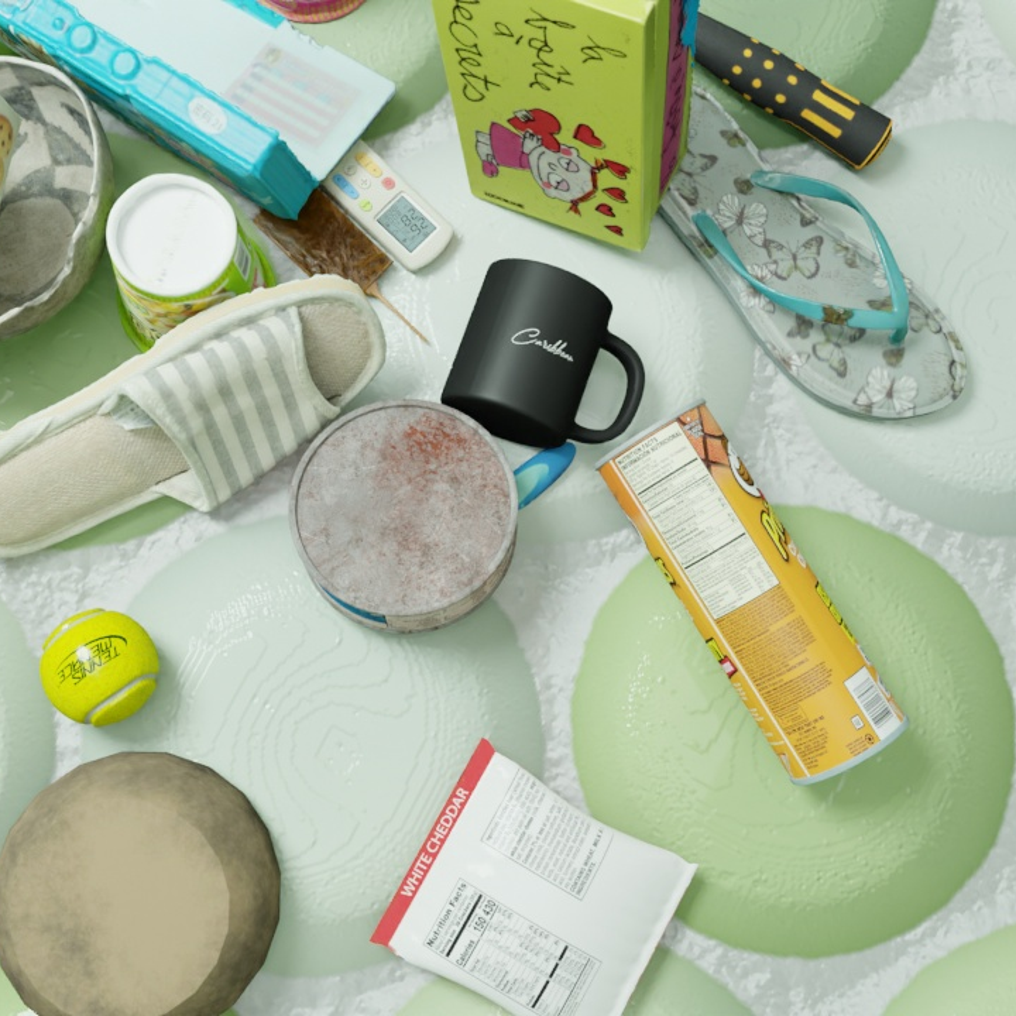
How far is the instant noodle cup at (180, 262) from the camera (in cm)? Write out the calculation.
Opposite edges: (125, 330), (265, 258)
Actual size across the line of sight: about 9.1 cm
Size in pixels = sqrt((265 - 125)^2 + (330 - 258)^2) = 157 px
Focal length: about 1290 px
Distance from the camera = focal length * actual size / size in pixels = 1290 * 9.1 / 157 = 74.8 cm
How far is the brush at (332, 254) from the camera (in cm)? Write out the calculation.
Opposite edges: (300, 213), (430, 344)
Actual size across the line of sight: about 11.3 cm
Size in pixels = sqrt((430 - 300)^2 + (344 - 213)^2) = 185 px
Distance from the camera = focal length * actual size / size in pixels = 1290 * 11.3 / 185 = 78.8 cm
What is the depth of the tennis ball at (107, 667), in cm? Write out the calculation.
Opposite edges: (39, 667), (160, 667)
Actual size across the line of sight: about 6.8 cm
Size in pixels = 160 - 39 = 121 px
Distance from the camera = focal length * actual size / size in pixels = 1290 * 6.8 / 121 = 72.5 cm
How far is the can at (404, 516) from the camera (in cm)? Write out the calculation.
Opposite edges: (404, 400), (404, 633)
Actual size across the line of sight: about 13.5 cm
Size in pixels = 633 - 400 = 233 px
Distance from the camera = focal length * actual size / size in pixels = 1290 * 13.5 / 233 = 74.7 cm
